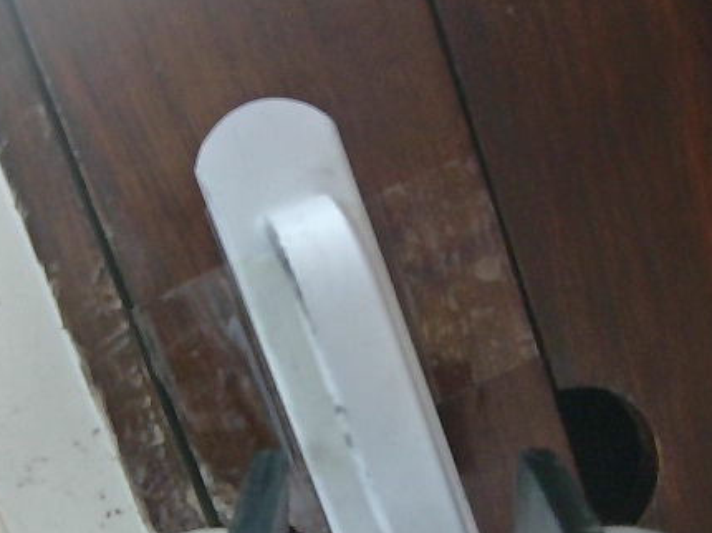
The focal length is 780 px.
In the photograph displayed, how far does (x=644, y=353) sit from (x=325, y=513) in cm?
8.0

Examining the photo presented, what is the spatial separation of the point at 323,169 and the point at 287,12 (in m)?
0.033

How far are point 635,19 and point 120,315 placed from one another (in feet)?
0.411

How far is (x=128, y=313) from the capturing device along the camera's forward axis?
0.155 metres

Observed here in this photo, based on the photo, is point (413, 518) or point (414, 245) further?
point (414, 245)

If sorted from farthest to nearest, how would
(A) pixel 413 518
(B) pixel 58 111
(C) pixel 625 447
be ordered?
(C) pixel 625 447 > (B) pixel 58 111 > (A) pixel 413 518

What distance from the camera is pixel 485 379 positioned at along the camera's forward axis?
0.169 m

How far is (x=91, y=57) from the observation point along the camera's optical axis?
151 millimetres

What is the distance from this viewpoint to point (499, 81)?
16.5 centimetres

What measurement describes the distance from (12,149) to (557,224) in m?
0.113

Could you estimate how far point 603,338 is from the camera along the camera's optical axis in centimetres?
17.3

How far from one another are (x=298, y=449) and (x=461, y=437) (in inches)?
1.41

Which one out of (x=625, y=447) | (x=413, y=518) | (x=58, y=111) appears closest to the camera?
(x=413, y=518)

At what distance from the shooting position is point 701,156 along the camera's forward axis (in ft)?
0.569

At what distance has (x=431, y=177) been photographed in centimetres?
16.4

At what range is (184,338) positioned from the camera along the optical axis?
0.157 meters

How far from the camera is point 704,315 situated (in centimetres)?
17.6

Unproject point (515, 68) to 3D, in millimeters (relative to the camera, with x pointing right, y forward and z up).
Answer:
(34, 165, 42)

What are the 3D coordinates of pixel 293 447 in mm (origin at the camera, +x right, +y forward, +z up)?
(-13, 161, -38)

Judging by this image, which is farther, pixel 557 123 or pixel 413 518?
pixel 557 123

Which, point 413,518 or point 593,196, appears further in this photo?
point 593,196

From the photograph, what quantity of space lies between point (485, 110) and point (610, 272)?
45mm

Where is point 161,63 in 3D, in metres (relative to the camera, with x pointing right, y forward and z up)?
(-0.038, 0.153, 0.040)
